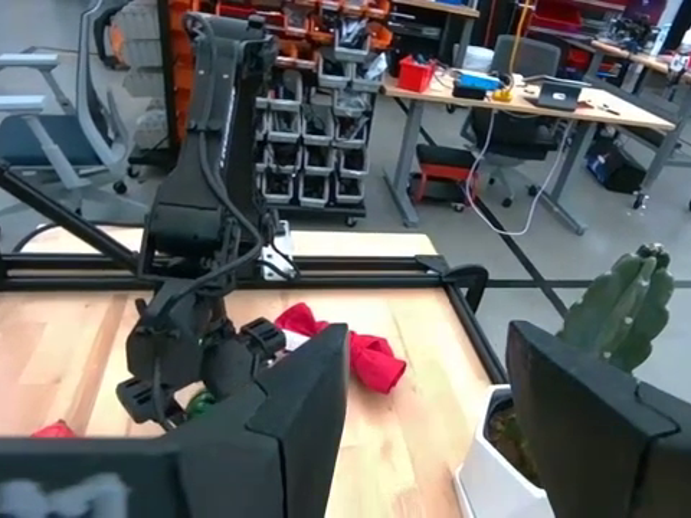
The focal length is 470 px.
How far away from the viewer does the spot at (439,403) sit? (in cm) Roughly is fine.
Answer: 65
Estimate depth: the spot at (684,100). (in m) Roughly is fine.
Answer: 2.88
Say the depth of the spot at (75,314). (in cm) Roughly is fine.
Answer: 71
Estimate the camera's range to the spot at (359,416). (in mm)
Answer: 614
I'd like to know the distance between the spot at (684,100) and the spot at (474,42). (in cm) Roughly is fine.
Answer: 231
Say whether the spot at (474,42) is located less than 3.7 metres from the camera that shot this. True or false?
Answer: False
